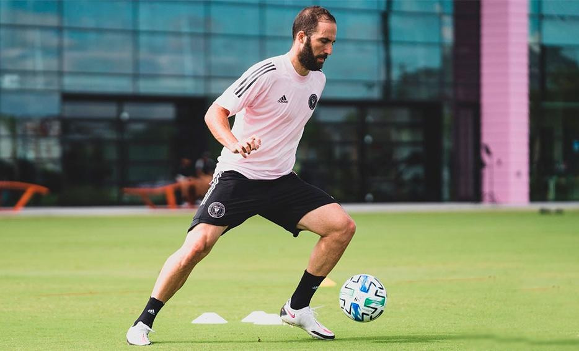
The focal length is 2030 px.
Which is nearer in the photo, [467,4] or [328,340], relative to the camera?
[328,340]

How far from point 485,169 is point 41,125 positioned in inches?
665

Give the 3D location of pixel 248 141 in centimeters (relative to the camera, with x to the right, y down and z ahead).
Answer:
(-26, -21, 1272)

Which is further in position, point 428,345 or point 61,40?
point 61,40

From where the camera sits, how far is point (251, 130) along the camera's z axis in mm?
14273

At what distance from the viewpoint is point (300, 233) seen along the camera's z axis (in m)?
39.2

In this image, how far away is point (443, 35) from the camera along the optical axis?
7225 centimetres

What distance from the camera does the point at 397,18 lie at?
71312 mm

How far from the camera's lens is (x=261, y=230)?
4241cm

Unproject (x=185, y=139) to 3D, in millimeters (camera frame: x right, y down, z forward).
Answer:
(-3509, -1215, 68562)

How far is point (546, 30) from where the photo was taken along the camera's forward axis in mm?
73750

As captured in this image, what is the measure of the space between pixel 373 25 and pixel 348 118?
343 cm

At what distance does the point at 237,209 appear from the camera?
555 inches

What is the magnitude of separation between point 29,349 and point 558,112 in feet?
205

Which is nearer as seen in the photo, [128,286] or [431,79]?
[128,286]

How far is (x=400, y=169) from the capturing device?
7250 cm

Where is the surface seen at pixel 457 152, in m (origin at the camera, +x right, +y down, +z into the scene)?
(6.08, -0.83, 73.31)

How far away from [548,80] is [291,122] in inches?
2398

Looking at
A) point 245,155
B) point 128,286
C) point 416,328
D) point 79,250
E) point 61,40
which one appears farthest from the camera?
point 61,40

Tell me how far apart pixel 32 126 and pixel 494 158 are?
17548 mm

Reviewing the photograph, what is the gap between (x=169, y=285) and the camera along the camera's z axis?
13742 millimetres

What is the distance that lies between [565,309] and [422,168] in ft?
183

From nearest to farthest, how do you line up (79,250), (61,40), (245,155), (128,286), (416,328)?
(245,155) < (416,328) < (128,286) < (79,250) < (61,40)
